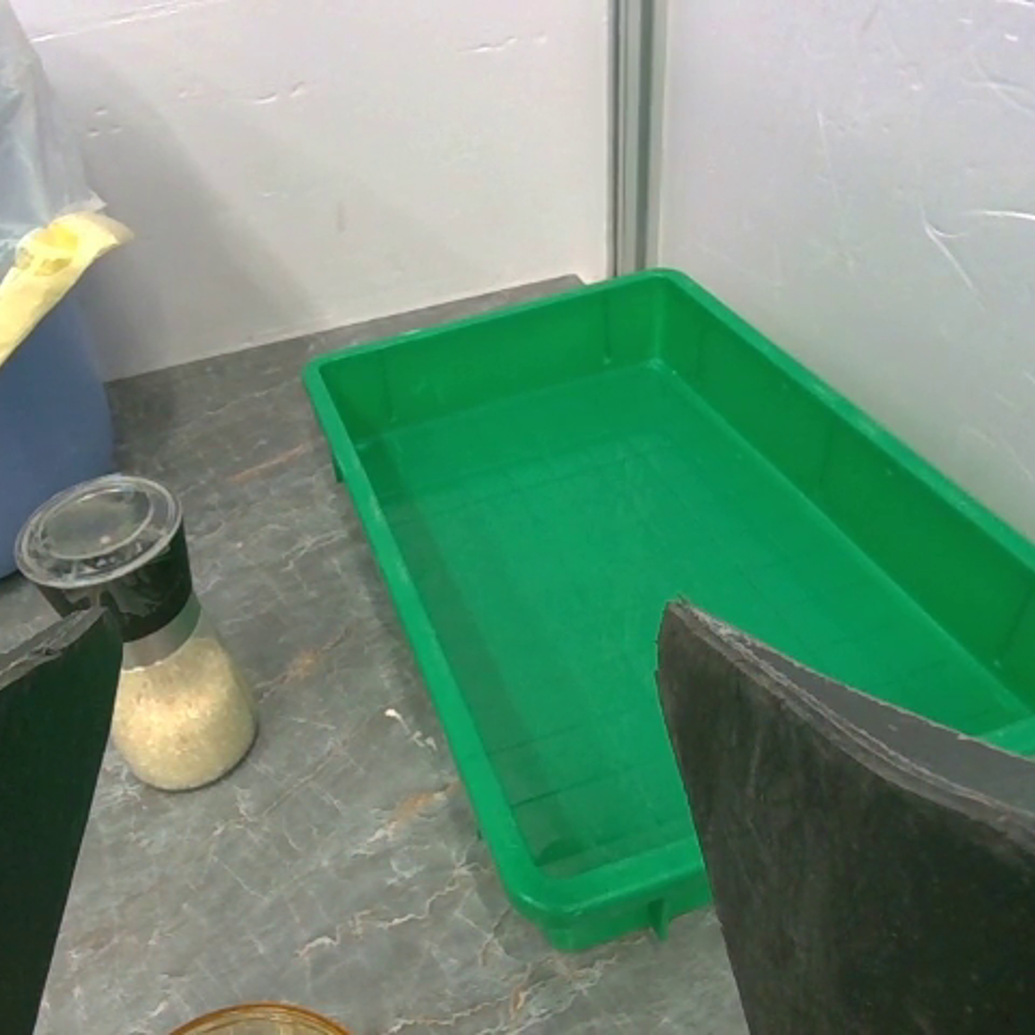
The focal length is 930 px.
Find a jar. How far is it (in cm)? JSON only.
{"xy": [102, 544], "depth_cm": 33.8}
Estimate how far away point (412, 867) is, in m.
0.367
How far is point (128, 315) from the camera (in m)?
0.688
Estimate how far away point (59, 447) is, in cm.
50.6
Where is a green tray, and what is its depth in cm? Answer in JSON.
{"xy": [602, 462], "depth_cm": 54.3}
